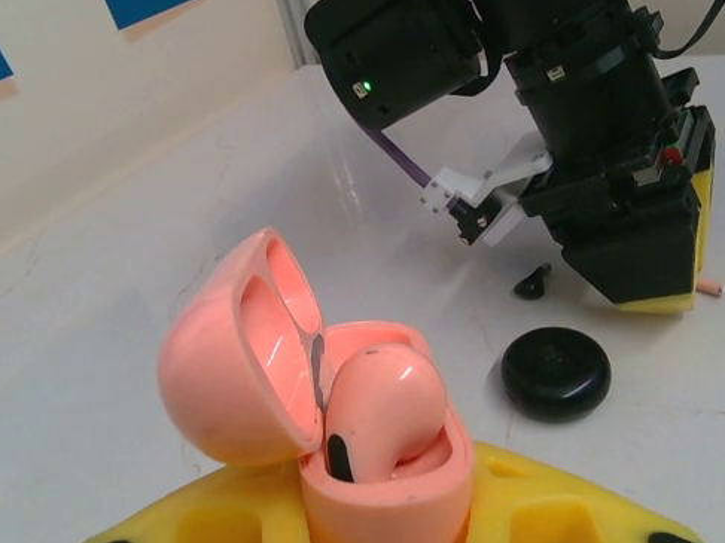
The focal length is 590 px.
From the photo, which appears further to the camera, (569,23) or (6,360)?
(6,360)

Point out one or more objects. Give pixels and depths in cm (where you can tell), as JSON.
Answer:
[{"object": "case", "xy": [383, 505], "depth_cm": 6.1}, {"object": "purple cable", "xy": [402, 159]}]

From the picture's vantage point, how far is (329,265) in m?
0.403

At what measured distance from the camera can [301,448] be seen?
0.065 m

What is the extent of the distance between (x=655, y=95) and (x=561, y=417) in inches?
5.67

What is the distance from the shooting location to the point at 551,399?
0.827ft

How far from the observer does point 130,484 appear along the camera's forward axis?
290 mm

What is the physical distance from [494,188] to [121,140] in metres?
0.494

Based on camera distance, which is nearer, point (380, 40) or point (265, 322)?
point (265, 322)

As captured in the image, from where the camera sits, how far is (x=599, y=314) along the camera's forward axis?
1.005 feet

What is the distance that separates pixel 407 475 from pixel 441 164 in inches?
17.10

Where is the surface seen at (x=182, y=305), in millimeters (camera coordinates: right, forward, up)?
(-122, 403, -23)

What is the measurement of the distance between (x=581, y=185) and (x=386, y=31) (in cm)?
10.7

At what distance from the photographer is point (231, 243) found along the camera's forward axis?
460 mm

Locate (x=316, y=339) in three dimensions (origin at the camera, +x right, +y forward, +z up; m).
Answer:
(-0.007, 0.095, -0.011)

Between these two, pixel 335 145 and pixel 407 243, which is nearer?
pixel 407 243

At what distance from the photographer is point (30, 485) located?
305 millimetres

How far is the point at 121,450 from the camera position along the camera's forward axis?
0.310 m
